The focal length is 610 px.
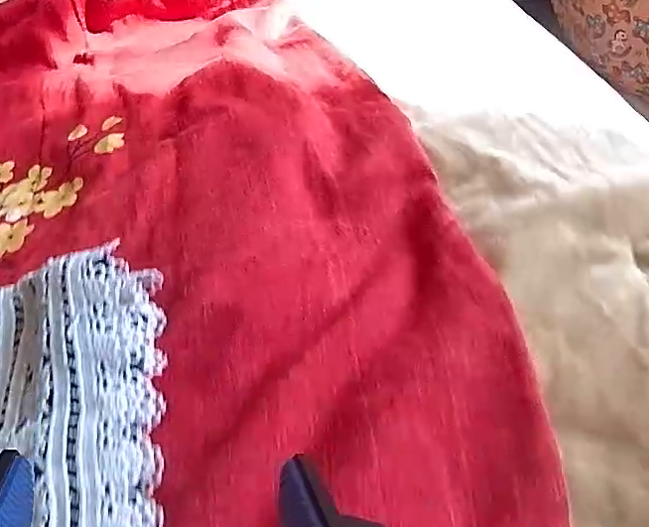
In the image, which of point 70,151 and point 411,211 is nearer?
point 411,211

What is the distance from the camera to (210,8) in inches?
17.02

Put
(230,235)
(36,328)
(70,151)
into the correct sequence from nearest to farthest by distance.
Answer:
1. (36,328)
2. (230,235)
3. (70,151)

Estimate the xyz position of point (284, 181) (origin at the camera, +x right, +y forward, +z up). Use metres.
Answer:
(-0.016, 0.250, 0.034)

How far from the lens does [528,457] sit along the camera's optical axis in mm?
162

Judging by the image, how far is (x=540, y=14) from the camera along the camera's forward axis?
1385 millimetres

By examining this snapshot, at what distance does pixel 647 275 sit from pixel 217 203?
0.184 m

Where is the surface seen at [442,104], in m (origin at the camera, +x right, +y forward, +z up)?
(0.065, 0.314, 0.083)

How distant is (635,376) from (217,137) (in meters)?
0.206

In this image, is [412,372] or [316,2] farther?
[316,2]

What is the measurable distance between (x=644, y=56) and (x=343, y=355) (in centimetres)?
124.9

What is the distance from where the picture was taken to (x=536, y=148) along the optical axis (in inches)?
11.11

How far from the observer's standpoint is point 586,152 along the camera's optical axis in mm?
282

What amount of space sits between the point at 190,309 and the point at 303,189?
0.075m

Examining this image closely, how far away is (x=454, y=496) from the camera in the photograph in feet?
0.512

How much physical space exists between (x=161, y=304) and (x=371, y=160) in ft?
0.367

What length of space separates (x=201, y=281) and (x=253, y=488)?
3.25 inches

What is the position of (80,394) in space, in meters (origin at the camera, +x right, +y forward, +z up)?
(-0.071, 0.165, -0.038)

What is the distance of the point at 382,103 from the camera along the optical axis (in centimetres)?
30.3

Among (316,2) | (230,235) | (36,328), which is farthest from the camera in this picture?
(316,2)

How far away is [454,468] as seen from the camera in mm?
162

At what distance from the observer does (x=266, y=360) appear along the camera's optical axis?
198mm

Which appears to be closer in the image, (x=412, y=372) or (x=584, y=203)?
(x=412, y=372)
